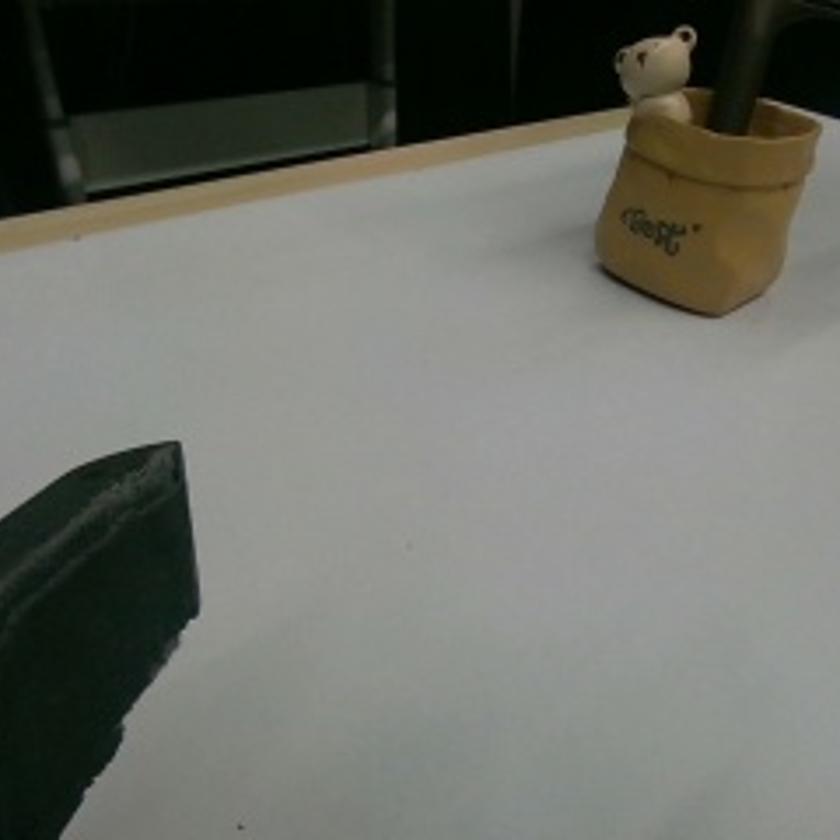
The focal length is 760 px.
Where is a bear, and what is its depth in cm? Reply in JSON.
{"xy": [652, 61], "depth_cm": 30.1}
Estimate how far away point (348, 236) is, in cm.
37.4
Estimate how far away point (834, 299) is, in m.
0.36
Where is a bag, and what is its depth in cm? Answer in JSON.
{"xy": [705, 187], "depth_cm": 30.2}
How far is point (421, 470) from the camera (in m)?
0.24
